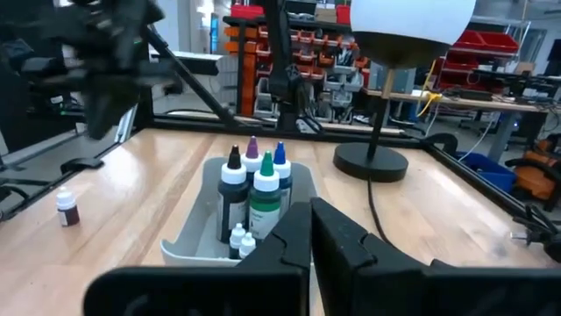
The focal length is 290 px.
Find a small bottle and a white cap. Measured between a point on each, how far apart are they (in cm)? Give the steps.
Small bottle: pixel (232, 184), depth: about 31.7 cm
White cap: pixel (65, 197), depth: about 33.9 cm
Difference in the image plane: about 20.6 cm
Depth difference = 33.9 - 31.7 = 2.2 cm
Distance = sqrt(difference in the image plane^2 + depth difference^2) = sqrt(20.6^2 + 2.2^2) = 20.7 cm
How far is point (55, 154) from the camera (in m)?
2.425
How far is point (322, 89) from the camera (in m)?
2.271
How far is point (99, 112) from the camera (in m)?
0.328
